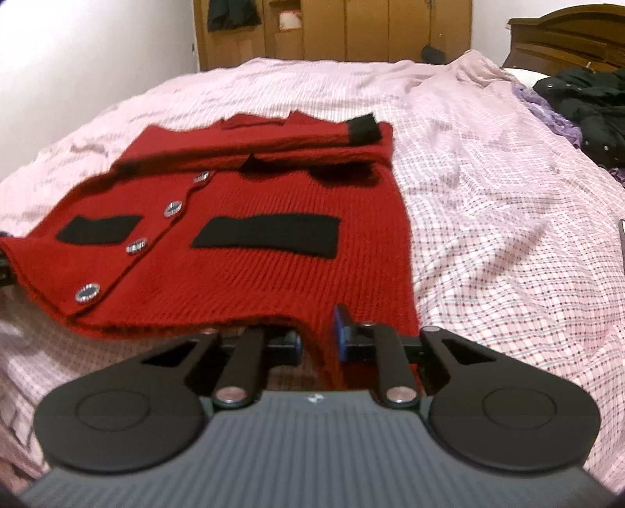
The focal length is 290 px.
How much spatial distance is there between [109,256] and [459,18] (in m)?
3.08

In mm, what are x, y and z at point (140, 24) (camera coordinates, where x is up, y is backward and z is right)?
(2166, -1893, -1764)

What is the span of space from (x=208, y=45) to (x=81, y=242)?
12.651 feet

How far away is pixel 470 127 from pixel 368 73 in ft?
2.35

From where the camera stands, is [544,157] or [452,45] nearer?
[544,157]

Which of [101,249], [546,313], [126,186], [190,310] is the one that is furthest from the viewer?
[126,186]

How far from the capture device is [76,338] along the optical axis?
154 millimetres

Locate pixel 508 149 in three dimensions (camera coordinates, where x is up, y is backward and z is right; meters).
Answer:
(0.149, -0.387, 0.313)

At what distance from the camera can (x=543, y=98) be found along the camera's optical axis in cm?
53.0

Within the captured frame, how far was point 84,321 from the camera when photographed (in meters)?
0.12

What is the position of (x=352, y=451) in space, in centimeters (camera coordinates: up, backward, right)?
(-3.7, -4.1, 0.6)

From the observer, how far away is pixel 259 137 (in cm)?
36.2

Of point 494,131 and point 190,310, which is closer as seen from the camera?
point 190,310

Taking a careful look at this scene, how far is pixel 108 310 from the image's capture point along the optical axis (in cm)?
12.9

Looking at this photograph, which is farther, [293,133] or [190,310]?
[293,133]

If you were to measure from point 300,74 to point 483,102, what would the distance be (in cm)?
64.1

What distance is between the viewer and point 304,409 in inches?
2.06

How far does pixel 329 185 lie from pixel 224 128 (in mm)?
301

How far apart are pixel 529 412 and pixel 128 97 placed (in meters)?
3.07

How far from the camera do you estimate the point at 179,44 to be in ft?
8.70

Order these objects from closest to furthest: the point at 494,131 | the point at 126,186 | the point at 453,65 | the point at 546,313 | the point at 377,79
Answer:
the point at 546,313
the point at 126,186
the point at 494,131
the point at 377,79
the point at 453,65

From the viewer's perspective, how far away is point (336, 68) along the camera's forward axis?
1.08 meters

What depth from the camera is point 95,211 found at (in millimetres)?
285
